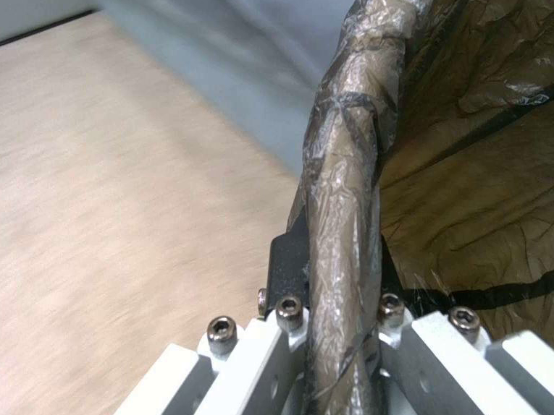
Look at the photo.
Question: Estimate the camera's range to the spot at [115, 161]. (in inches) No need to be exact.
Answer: 32 inches

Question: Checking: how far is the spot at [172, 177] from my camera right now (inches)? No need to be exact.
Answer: 31 inches

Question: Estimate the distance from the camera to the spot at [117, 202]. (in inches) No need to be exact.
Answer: 29 inches

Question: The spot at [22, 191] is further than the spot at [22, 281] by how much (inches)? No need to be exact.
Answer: 6 inches

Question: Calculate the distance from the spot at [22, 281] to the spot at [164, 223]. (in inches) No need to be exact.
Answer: 10 inches

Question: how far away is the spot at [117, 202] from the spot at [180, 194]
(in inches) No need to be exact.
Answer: 5 inches

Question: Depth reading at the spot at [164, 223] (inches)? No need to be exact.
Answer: 27 inches

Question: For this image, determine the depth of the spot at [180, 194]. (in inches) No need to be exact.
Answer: 29 inches

